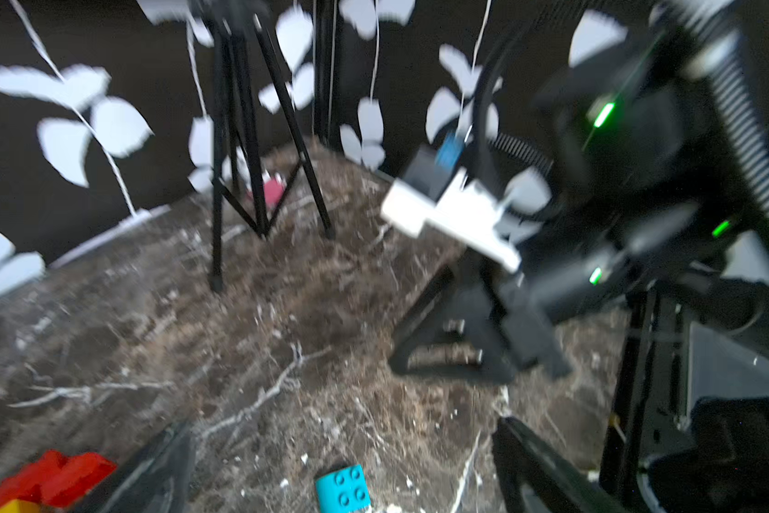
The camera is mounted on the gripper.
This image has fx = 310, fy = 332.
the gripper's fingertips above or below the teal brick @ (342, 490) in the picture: above
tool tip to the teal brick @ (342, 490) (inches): 10.3
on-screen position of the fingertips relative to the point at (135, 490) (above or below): above
